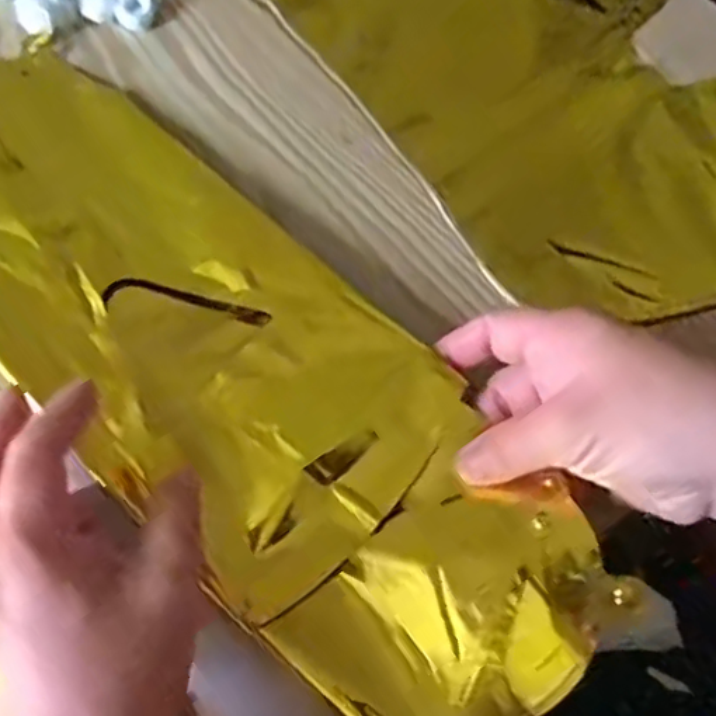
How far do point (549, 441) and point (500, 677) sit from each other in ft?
0.295

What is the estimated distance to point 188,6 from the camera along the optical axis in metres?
0.450

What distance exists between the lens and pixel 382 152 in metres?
0.418

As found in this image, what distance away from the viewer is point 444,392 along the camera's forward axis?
347 mm

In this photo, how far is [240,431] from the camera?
1.121 ft

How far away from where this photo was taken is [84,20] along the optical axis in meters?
0.432

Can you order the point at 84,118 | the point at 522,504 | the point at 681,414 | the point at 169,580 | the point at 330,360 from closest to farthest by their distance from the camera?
the point at 169,580
the point at 681,414
the point at 522,504
the point at 330,360
the point at 84,118

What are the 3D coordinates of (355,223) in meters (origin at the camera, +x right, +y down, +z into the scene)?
(-0.002, -0.063, 0.404)

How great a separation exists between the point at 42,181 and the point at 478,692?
298mm

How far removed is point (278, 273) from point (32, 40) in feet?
0.618

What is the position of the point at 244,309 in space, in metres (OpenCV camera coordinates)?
(-0.051, -0.021, 0.363)

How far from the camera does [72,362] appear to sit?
35.0 centimetres

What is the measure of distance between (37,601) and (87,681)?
0.028 m

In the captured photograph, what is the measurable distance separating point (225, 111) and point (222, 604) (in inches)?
9.76

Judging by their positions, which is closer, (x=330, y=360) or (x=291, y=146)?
(x=330, y=360)

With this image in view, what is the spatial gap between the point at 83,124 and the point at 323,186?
0.395 ft

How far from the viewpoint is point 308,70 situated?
43.8 cm

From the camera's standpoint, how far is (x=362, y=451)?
1.117 ft

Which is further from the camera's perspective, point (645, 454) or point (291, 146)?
point (291, 146)

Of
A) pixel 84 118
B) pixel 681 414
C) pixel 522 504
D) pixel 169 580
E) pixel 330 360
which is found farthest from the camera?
pixel 84 118

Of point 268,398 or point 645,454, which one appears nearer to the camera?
point 645,454

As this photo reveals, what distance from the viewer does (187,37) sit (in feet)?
1.450

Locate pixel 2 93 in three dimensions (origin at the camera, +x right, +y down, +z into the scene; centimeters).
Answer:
(-17.7, -13.0, 40.6)
